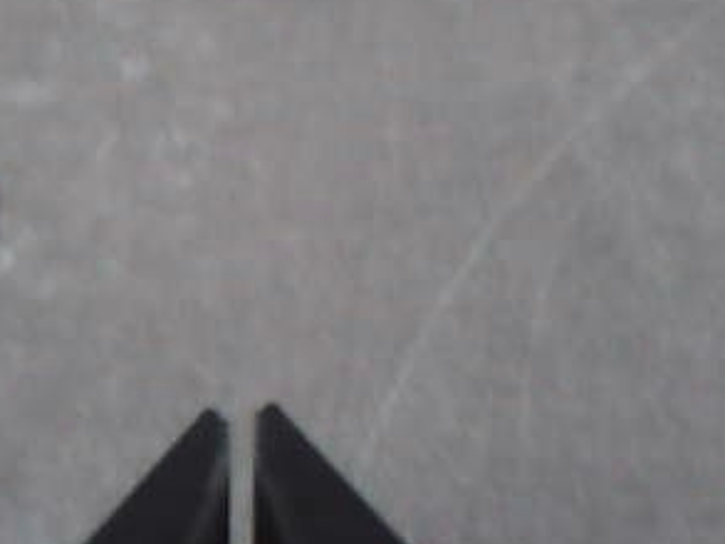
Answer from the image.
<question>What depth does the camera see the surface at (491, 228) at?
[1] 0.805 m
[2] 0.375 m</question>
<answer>2</answer>
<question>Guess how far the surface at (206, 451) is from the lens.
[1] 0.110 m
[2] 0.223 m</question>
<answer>1</answer>
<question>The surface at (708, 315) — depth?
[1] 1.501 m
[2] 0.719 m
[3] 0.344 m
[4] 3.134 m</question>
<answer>3</answer>
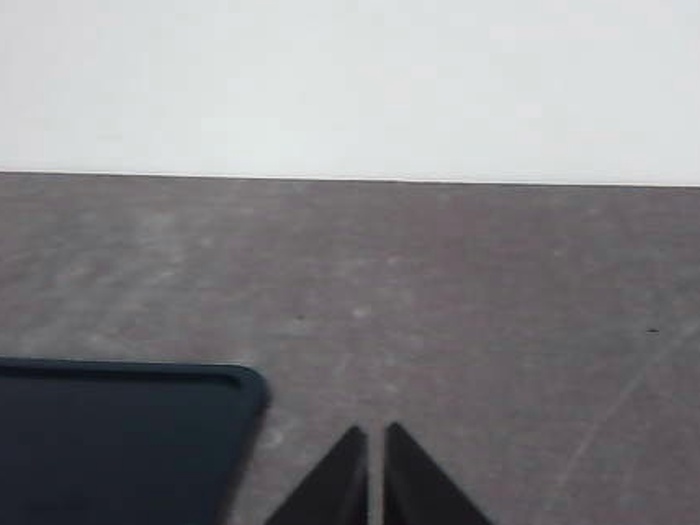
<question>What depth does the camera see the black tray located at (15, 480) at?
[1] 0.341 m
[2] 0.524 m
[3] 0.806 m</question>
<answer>1</answer>
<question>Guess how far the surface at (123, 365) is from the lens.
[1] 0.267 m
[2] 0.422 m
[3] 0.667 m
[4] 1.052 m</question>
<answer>2</answer>
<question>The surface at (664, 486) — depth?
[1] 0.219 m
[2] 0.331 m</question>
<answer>2</answer>
